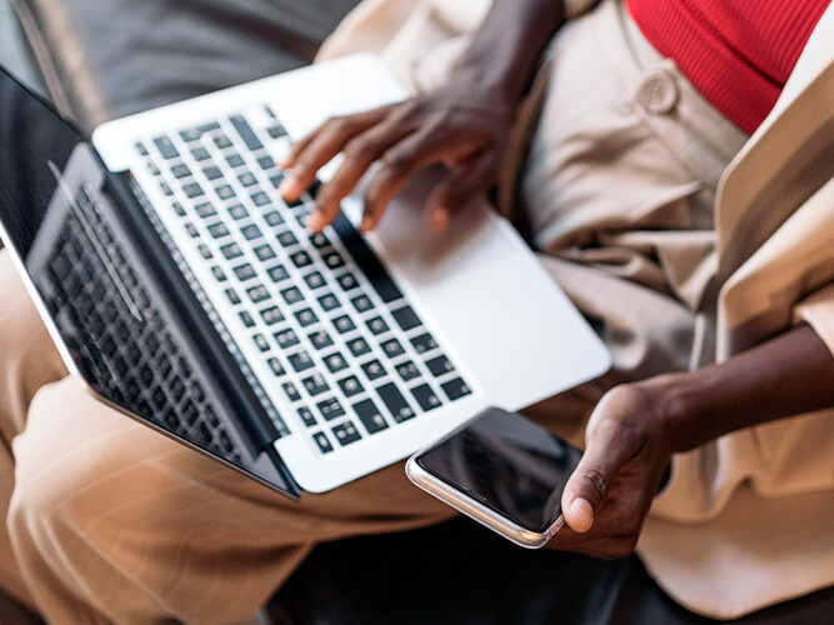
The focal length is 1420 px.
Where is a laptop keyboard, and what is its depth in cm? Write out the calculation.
Position in the image: (298, 288)
Edges: (173, 133), (405, 420)
Size in the image = √((405 - 173)² + (420 - 133)²) = 369 px
Actual size ≈ 25.2 cm
Distance = focal length · actual size / size in the image = 1420 · 25.2 / 369 = 97.0 cm
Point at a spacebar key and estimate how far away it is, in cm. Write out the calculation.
Position in the image: (366, 259)
Edges: (336, 215), (394, 299)
Size in the image = √((394 - 336)² + (299 - 215)²) = 102 px
Actual size ≈ 7.1 cm
Distance = focal length · actual size / size in the image = 1420 · 7.1 / 102 = 98.8 cm
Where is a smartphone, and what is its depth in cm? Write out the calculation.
Position in the image: (500, 474)
Edges: (418, 451), (560, 493)
Size in the image = √((560 - 418)² + (493 - 451)²) = 148 px
Actual size ≈ 8.9 cm
Distance = focal length · actual size / size in the image = 1420 · 8.9 / 148 = 85.4 cm
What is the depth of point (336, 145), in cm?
101.2
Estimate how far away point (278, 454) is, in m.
0.889
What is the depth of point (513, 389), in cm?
92.9
